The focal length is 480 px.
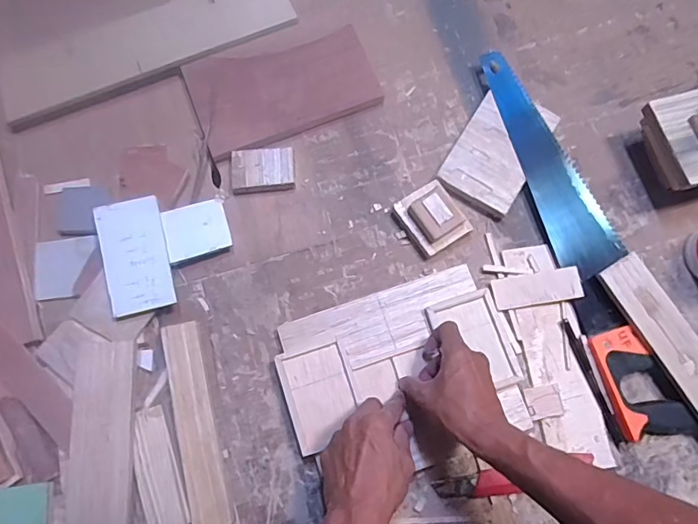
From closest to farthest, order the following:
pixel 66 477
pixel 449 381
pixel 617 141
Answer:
pixel 449 381
pixel 66 477
pixel 617 141

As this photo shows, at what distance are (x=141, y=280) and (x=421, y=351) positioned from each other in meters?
0.338

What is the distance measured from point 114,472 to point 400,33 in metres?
0.657

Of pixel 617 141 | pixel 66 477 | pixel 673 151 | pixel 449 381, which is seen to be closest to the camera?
pixel 449 381

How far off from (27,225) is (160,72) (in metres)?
0.260

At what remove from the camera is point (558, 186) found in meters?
0.607

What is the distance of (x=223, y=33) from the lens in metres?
0.650

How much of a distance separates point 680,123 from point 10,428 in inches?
33.27

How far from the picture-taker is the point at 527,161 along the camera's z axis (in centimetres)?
61.4

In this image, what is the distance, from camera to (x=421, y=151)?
2.100 ft

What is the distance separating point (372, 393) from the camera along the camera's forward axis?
54.1 centimetres

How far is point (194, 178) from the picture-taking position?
0.621 meters

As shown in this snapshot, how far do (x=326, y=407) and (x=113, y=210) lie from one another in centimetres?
34.8

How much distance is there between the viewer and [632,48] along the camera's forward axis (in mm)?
671

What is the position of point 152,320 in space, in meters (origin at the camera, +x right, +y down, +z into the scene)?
(-0.237, 0.070, 0.575)

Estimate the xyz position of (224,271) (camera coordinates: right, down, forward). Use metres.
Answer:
(-0.157, 0.012, 0.603)

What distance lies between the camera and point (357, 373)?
1.798 feet

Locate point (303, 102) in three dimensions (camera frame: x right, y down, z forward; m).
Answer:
(-0.061, -0.213, 0.640)

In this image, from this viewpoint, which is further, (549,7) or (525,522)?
(549,7)

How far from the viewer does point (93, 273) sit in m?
0.566

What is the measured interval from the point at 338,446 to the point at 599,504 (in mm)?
224

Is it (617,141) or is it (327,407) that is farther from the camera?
(617,141)

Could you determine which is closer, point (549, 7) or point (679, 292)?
point (679, 292)
